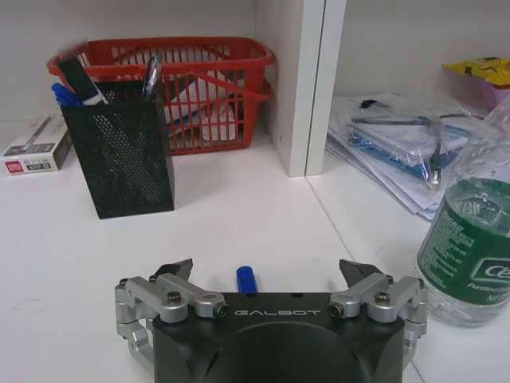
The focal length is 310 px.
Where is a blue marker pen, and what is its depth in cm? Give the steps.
Location: (248, 279)
Edges: (236, 279), (256, 279)
Apparent size = 256 - 236 = 20 px
True size ~ 1.4 cm
Distance from the camera = focal length * true size / apparent size = 310 * 1.4 / 20 = 21.7 cm
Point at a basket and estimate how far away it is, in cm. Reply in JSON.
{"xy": [200, 88], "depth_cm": 34.7}
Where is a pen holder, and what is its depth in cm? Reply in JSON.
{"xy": [119, 156], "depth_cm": 26.6}
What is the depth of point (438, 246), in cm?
18.9
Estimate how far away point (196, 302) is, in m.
0.120
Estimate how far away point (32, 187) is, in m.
0.344
